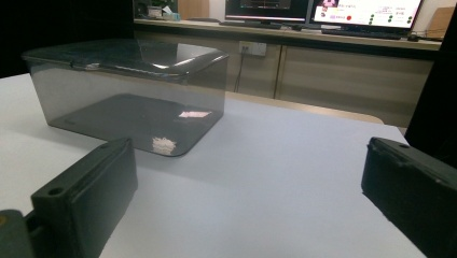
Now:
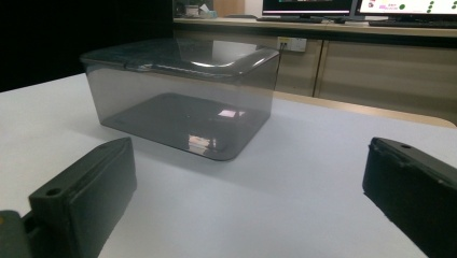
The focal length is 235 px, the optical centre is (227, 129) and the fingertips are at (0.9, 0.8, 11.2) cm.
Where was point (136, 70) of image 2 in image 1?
[84, 69]
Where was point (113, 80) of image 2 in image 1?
[60, 79]
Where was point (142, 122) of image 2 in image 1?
[93, 121]
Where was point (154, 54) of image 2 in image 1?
[104, 53]
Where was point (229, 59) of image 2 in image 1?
[177, 60]
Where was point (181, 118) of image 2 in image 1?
[134, 118]
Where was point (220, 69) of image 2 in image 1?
[168, 69]
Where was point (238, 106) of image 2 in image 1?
[187, 105]
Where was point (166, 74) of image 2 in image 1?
[113, 73]
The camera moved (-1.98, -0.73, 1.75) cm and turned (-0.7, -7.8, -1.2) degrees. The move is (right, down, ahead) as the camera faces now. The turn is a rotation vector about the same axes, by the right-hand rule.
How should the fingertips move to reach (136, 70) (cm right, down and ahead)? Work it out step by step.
Same point in image 1: (84, 69)
Lens distortion: small, but there's too little parallax to triangulate reliably
Depth ≈ 26.2 cm
Right of the camera = (x - centre x) × depth / focal length = (136 - 227) × 26.2 / 235 = -10.1 cm
Down from the camera = (y - centre y) × depth / focal length = (70 - 129) × 26.2 / 235 = -6.6 cm
Offset = (right, down, depth) - fingertips = (-10.1, -6.6, 26.2) - (0.9, 0.8, 11.2) = (-11.0, -7.4, 15.0) cm
Between the fingers? no
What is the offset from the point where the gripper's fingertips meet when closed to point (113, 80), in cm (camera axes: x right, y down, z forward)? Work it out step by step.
Same point in image 1: (60, 79)
Lens distortion: small
Without the rotation = (60, 79) rotated by (0.7, 7.8, 1.2) degrees = (105, 77)
Parallax in x = 105 - 113 = -8 px, too small to triangulate
Depth ≈ 28.8 cm
Right of the camera ≈ -14.1 cm
Down from the camera ≈ -6.1 cm
Offset = (right, down, depth) - fingertips = (-14.1, -6.1, 28.8) - (0.9, 0.8, 11.2) = (-15.0, -6.9, 17.6) cm
Between the fingers? no
